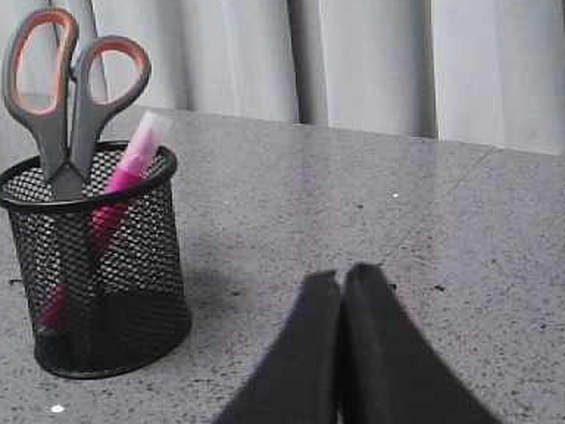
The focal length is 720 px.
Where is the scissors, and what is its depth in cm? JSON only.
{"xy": [66, 156], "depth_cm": 39.2}
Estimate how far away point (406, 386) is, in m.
0.078
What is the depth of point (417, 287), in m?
0.427
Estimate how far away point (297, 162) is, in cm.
64.7
